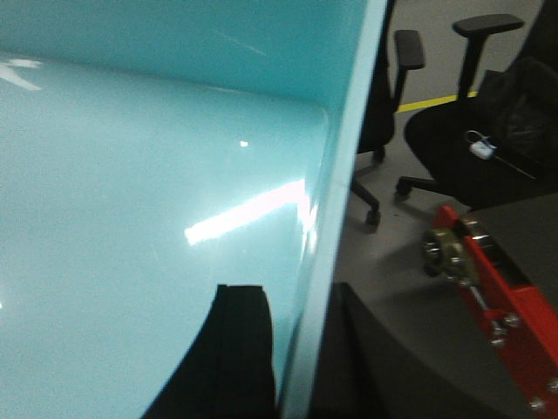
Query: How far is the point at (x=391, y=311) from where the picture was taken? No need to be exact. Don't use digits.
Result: one hundred thirty-two centimetres
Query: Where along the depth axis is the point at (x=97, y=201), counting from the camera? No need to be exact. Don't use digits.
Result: twenty-one centimetres
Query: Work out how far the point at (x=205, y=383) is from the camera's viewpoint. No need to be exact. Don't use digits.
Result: seven centimetres
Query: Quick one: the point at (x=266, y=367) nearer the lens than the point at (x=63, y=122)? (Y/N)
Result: Y
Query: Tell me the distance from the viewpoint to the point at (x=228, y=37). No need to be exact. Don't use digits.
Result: twenty-three centimetres
